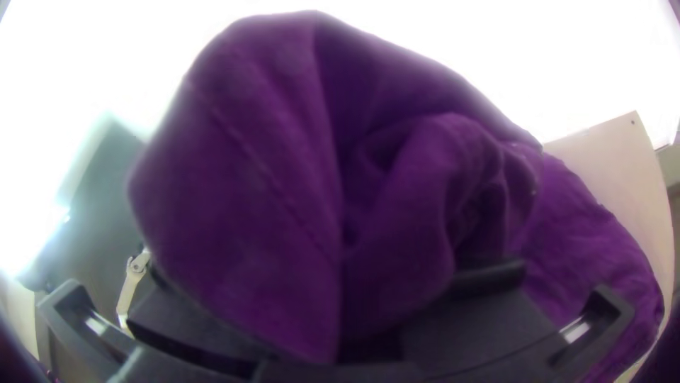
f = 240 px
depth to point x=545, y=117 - 32.6 centimeters.
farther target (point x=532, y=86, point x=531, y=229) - Point x=532, y=86.
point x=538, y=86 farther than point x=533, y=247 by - 12.2 centimeters.
